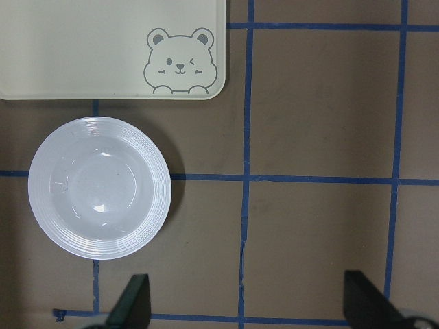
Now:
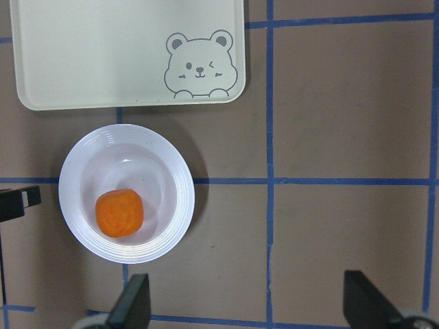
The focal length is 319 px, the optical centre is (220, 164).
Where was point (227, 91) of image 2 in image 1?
[206, 88]
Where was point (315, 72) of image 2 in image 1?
[292, 74]
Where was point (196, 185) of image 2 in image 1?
[173, 181]
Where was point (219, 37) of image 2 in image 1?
[200, 35]
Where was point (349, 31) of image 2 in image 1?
[324, 38]
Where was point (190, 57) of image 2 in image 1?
[171, 53]
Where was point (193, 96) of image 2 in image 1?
[172, 91]
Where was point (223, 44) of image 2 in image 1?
[204, 42]
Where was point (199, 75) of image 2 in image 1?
[180, 71]
